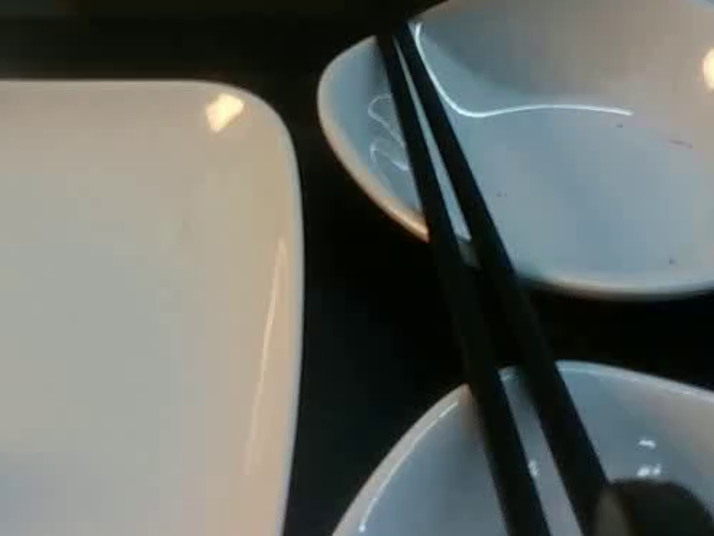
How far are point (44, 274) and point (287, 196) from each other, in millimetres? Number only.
65
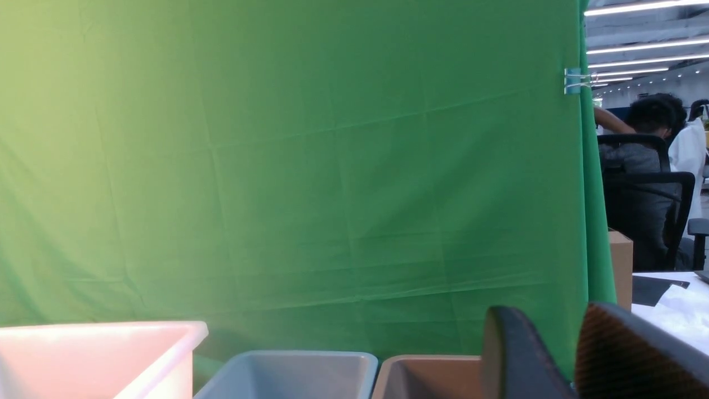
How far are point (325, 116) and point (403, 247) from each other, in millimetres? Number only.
211
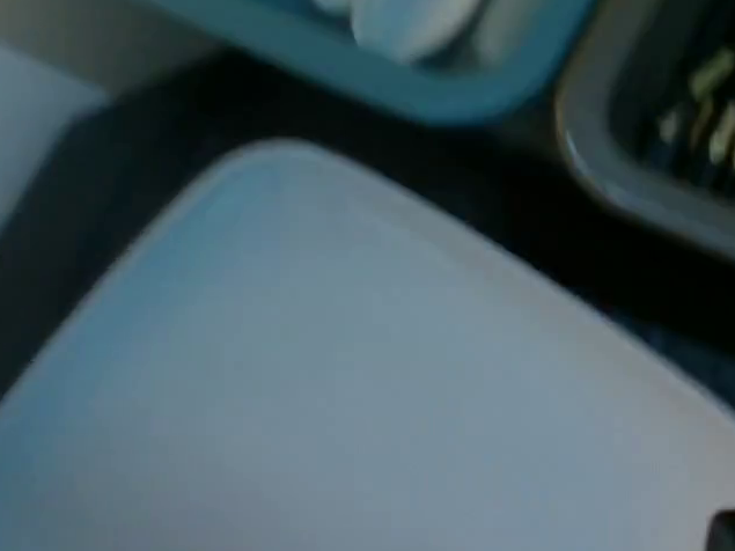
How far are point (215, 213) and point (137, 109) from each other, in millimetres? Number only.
46
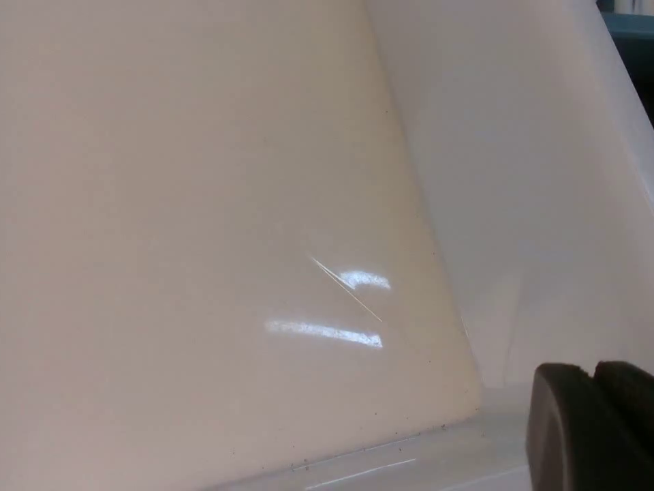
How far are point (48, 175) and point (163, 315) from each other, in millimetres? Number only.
97
